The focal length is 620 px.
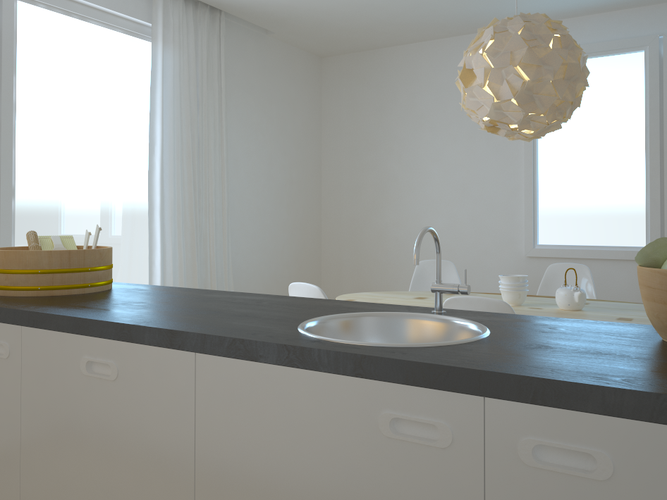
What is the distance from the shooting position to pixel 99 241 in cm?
384

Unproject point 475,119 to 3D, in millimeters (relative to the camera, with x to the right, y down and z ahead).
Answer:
(732, -674, 3184)

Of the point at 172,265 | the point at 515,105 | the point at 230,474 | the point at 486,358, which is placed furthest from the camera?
the point at 172,265

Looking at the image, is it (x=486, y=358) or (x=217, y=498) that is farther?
(x=217, y=498)

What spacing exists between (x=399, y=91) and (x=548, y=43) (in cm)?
258

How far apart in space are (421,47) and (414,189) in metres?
1.21

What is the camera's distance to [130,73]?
13.1ft

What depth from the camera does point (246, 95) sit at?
484 cm

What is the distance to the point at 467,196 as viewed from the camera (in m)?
5.09

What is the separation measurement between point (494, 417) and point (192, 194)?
3.51m

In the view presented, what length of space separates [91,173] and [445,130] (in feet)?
9.31

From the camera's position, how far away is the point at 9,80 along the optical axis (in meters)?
3.26

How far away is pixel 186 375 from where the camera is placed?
130 centimetres

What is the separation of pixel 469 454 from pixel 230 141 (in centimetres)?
401

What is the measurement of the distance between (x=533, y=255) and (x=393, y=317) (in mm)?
3543

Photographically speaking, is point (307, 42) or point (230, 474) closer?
point (230, 474)

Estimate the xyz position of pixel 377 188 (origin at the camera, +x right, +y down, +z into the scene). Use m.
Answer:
(0.39, -0.55, 5.51)

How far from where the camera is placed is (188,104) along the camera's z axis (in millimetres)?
4183

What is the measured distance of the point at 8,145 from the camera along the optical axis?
3272 millimetres

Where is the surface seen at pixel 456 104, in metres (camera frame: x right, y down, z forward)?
(1.02, -1.20, 5.10)

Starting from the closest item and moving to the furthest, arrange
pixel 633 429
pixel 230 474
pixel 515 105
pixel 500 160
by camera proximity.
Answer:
pixel 633 429, pixel 230 474, pixel 515 105, pixel 500 160

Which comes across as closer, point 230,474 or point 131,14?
point 230,474

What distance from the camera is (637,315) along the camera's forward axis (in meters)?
3.02
